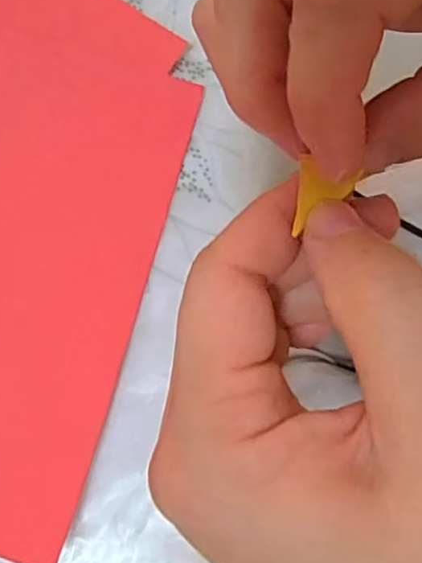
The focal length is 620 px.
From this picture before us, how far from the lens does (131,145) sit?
0.24 metres

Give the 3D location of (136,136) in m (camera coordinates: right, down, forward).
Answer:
(-0.030, -0.057, 0.237)

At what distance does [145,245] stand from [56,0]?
10.6cm

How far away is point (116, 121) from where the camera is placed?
23.6 cm

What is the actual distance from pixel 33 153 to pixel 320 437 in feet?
0.51

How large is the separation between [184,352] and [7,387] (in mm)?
106

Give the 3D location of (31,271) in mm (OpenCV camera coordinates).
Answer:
(-66, -5, 230)

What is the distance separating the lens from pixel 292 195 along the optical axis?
0.15m

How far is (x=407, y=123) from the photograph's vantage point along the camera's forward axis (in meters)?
0.14

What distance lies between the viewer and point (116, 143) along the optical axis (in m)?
0.24

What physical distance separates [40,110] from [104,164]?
0.03 metres

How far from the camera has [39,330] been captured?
0.23 m

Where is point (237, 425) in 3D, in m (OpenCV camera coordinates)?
(0.005, 0.026, 0.130)

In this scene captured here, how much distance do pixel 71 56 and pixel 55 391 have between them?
12.4 cm

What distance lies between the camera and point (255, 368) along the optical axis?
0.14 metres

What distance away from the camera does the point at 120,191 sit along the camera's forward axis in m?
0.24

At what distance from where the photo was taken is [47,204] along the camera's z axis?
234 millimetres
